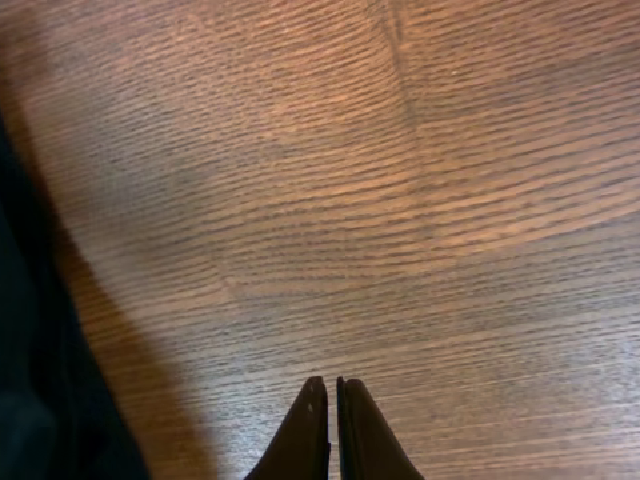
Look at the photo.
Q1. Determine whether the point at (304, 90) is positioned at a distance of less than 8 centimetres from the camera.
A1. no

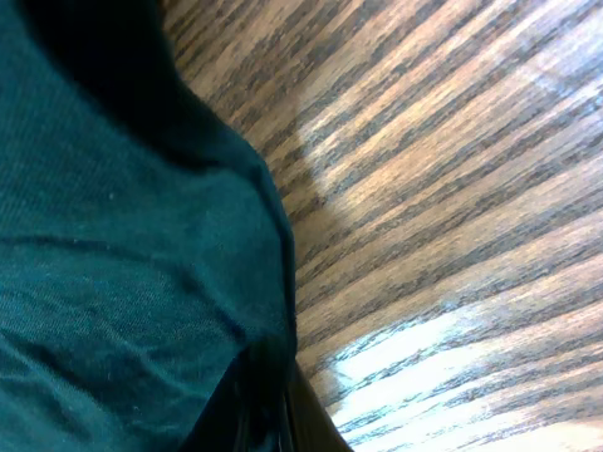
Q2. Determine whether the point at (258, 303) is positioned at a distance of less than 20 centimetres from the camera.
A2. yes

